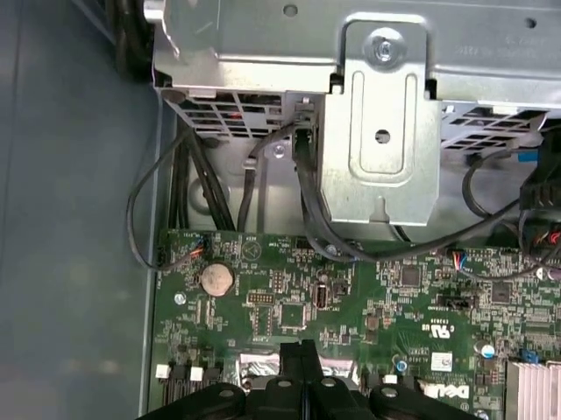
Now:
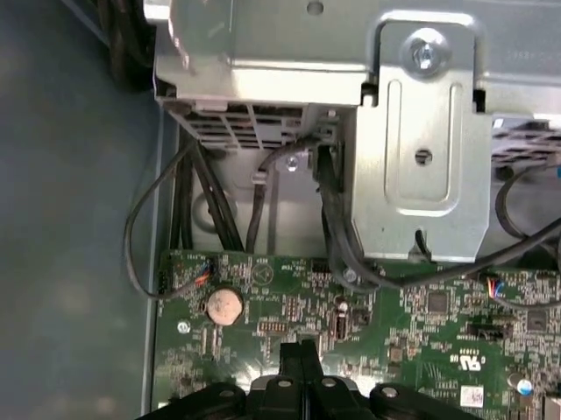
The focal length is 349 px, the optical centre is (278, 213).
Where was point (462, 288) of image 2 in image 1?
[433, 263]
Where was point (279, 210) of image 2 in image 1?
[267, 194]
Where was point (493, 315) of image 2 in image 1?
[461, 288]
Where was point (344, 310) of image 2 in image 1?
[325, 281]
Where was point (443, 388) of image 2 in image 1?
[416, 354]
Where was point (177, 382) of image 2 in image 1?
[174, 349]
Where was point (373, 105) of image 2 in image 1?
[340, 93]
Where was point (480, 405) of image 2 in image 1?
[449, 369]
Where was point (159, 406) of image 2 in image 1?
[157, 372]
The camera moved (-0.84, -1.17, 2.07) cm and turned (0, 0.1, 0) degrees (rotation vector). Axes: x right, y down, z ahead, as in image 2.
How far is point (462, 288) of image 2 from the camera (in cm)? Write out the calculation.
Match in image 1: (433, 263)
Lens distortion: small
Corrected for the turn = (433, 263) rotated by (0, -0.1, 0) degrees = (432, 263)
Shift in x = 432 - 462 = -30 px
Pixels from centre = 432 - 278 = 154 px
Depth = (focal length · move right - pixels from centre · move ahead) / shift = (349 · (-0.84) - 154 · 2.07) / (-30) = (-293.16 - 318.78) / (-30) = -611.94 / (-30) = 20.4 cm
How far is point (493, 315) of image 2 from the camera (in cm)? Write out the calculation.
Match in image 1: (461, 288)
Lens distortion: small
Corrected for the turn = (461, 288) rotated by (0, -0.1, 0) degrees = (460, 288)
Shift in x = 460 - 493 = -33 px
Pixels from centre = 460 - 278 = 182 px
Depth = (focal length · move right - pixels from centre · move ahead) / shift = (349 · (-0.84) - 182 · 2.07) / (-33) = (-293.16 - 376.74) / (-33) = -669.9 / (-33) = 20.3 cm
